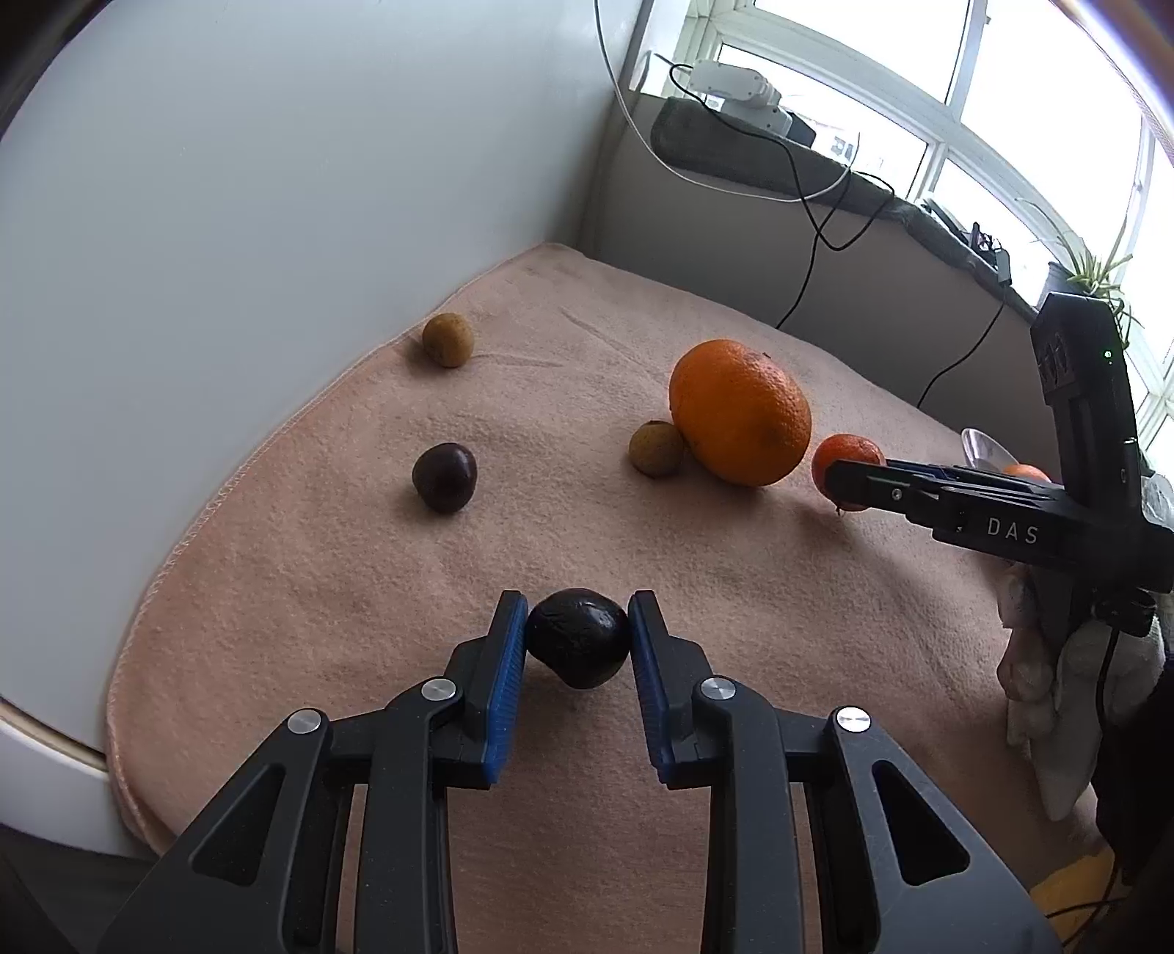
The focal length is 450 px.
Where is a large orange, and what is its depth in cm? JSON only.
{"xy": [743, 419], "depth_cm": 17.5}
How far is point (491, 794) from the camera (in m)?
0.099
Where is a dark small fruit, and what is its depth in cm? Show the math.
Location: (577, 630)
Edges: (551, 668), (609, 599)
Size in pixels = √((609 − 551)² + (668 − 599)²) = 90 px
Physical size ≈ 2.3 cm
Distance from the camera = focal length × physical size ÷ size in pixels = 450 × 2.3 ÷ 90 = 11.5 cm
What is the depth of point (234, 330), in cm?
11.0
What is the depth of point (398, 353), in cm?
21.3
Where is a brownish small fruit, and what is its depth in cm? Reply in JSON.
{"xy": [446, 332], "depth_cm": 21.5}
